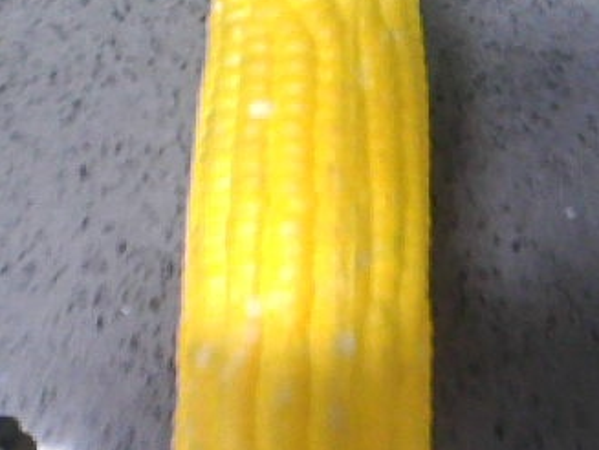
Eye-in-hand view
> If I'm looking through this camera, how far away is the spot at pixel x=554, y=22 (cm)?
21.6 cm
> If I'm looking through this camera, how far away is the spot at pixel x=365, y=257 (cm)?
16.4 cm
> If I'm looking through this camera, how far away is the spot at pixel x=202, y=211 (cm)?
17.1 cm
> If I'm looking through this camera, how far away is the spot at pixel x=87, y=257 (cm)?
20.6 cm
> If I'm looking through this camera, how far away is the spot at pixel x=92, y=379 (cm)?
20.3 cm
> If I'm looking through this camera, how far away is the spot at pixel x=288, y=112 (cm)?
16.6 cm
